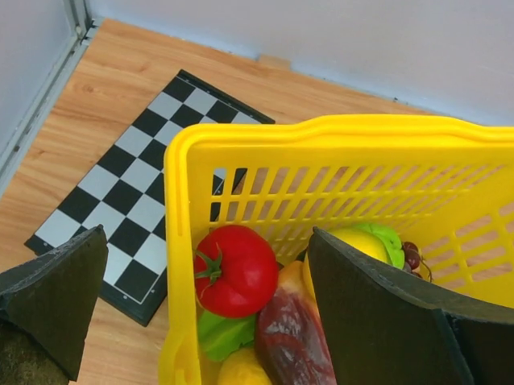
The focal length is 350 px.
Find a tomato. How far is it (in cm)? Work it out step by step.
Position in the image: (234, 263)
Endpoints: (236, 225), (236, 316)
Apparent size = 316 - 225 = 91 px
Actual size ≈ 8.0 cm
Distance from the camera = focal length × actual size / apparent size = 350 × 8.0 / 91 = 30.8 cm
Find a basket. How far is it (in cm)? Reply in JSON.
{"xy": [433, 175], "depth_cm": 28.8}
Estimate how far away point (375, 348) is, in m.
0.091
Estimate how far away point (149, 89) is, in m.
0.537
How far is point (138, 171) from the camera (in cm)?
45.3
